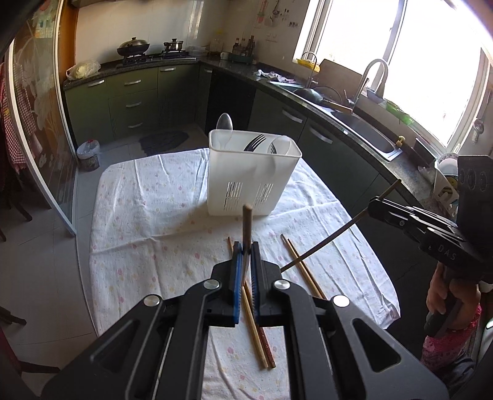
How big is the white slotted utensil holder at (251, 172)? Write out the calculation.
True span: about 16.9 cm
Opposite edges: (227, 216), (260, 132)
Apparent span = sqrt((260 - 227)^2 + (216 - 132)^2) = 90 px
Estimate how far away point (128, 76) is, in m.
1.093
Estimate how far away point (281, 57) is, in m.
1.299
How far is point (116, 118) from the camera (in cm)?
130.2
